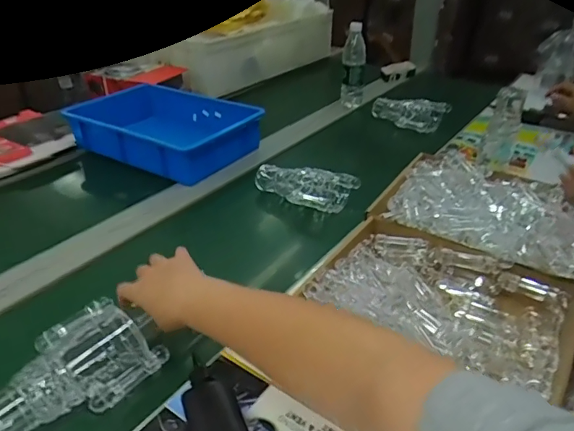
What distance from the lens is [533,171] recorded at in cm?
107.6

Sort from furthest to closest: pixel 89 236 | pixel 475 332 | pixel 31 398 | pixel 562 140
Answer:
pixel 562 140
pixel 89 236
pixel 475 332
pixel 31 398

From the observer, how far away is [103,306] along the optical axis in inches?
23.12

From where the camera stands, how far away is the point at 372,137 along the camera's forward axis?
4.068 ft

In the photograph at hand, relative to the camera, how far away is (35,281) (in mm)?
710

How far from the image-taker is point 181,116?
1165mm

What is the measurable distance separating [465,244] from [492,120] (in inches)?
16.44

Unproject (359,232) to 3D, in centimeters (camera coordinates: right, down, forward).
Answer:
(11.2, 2.6, 70.8)

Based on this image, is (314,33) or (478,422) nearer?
(478,422)

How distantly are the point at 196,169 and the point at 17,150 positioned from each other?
45.3cm

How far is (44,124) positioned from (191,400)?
1072 mm

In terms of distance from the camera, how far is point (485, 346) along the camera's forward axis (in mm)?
545

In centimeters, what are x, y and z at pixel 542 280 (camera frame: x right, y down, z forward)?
(34.1, 8.7, 61.2)

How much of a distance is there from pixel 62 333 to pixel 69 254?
11.55 inches

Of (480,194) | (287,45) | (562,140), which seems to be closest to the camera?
(480,194)

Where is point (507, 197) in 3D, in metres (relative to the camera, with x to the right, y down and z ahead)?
(0.372, -0.030, 0.774)

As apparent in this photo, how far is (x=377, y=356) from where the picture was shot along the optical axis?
32.4 cm

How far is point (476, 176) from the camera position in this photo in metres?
0.84

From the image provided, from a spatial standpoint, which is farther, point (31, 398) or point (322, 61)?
point (322, 61)

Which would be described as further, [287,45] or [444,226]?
[287,45]

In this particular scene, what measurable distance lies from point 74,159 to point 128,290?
0.67 m

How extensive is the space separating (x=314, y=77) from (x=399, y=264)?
1.39 meters

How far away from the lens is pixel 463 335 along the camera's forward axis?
54.8 centimetres
